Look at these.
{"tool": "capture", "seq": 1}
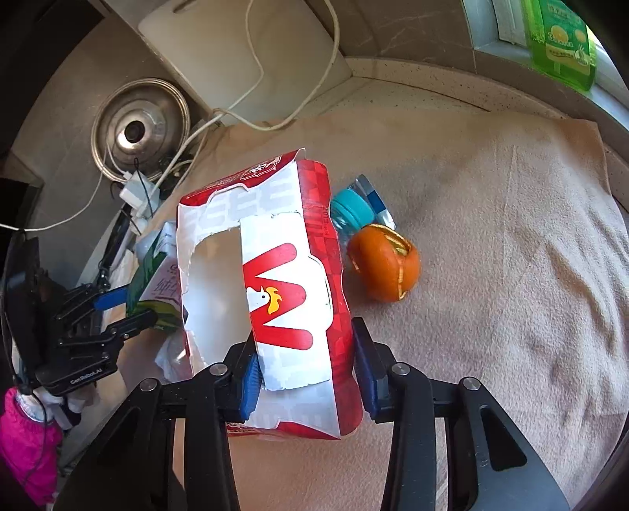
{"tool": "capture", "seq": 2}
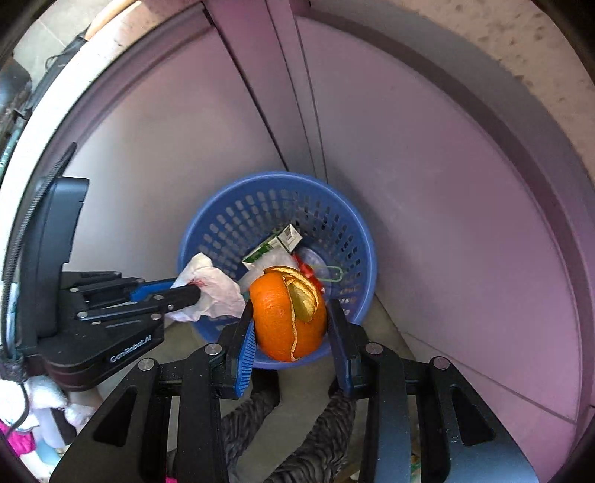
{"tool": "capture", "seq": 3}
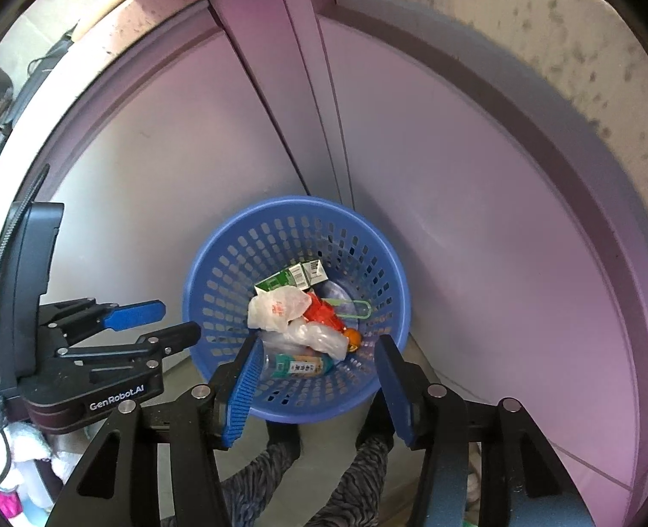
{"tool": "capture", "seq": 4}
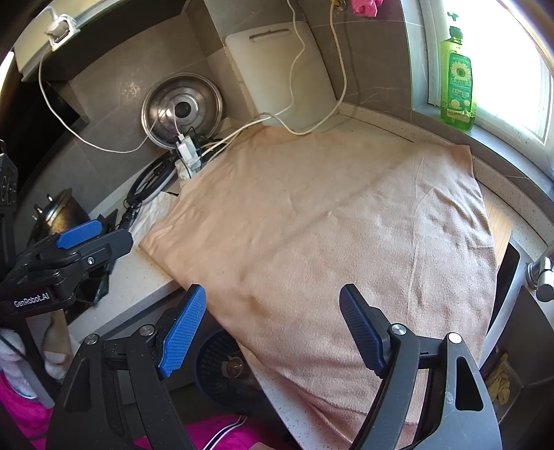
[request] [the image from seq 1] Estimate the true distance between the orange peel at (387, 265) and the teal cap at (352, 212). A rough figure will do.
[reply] ~2 inches
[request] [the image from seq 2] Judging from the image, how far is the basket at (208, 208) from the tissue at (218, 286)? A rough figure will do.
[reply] ~6 inches
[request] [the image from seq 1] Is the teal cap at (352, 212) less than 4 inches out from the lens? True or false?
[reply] false
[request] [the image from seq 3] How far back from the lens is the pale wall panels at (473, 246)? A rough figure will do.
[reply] ~6 inches
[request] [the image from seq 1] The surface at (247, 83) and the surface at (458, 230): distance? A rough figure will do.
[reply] ~15 inches
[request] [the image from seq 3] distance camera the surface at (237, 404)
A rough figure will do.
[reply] ~3 inches
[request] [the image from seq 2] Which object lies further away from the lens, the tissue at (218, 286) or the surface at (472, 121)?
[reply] the tissue at (218, 286)
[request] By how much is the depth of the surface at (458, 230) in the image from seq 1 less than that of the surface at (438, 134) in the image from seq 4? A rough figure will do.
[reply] 8 inches
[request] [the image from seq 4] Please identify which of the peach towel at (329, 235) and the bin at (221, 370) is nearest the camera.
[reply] the peach towel
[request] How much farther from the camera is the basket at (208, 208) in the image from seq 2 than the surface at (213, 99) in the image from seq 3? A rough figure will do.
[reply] 4 inches
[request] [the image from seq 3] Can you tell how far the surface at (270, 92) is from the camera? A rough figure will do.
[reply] ~8 inches
